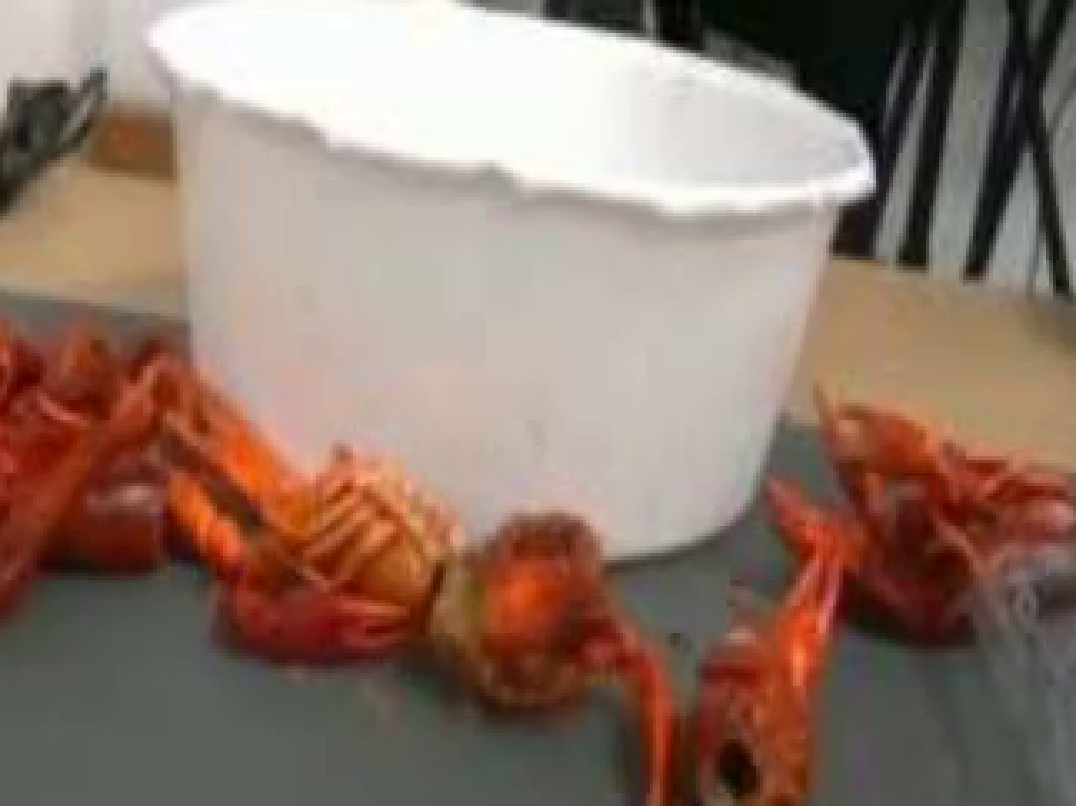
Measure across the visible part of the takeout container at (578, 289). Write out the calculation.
Actual span ≈ 18.1 cm
Edges: (186, 199), (799, 341)
Span in the image = √((799 − 186)² + (341 − 199)²) = 629 px
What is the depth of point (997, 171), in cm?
219.6
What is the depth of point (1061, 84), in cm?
263.5
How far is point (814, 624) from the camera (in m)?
0.41
